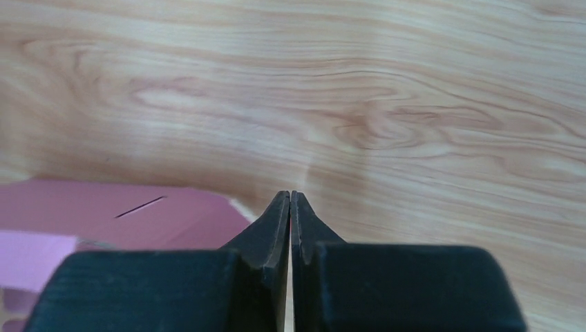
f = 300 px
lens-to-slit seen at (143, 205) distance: 16.7 centimeters
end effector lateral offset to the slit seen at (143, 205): left by 7.7 centimeters
